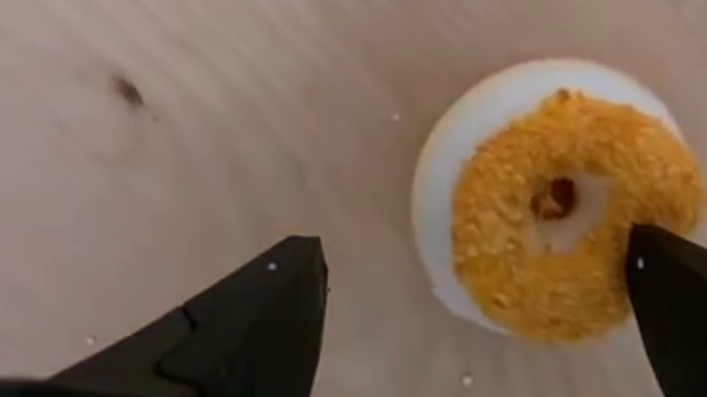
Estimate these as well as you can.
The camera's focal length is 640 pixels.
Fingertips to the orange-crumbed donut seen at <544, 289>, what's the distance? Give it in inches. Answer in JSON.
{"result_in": 0.5}
